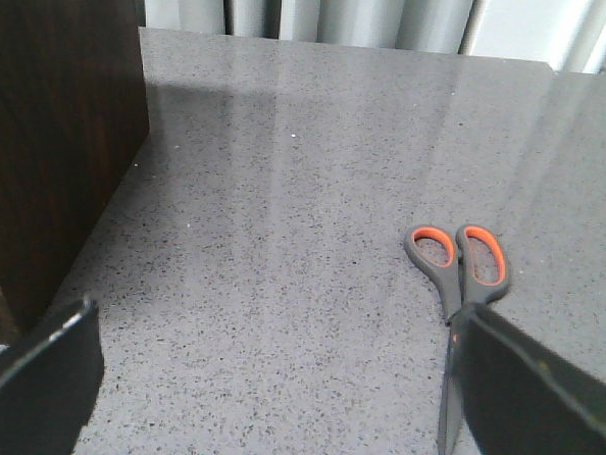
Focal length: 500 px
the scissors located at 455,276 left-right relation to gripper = Right
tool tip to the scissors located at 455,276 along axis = 21.5 centimeters
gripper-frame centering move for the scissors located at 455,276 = 12.4 centimeters right, then 10.6 centimeters down
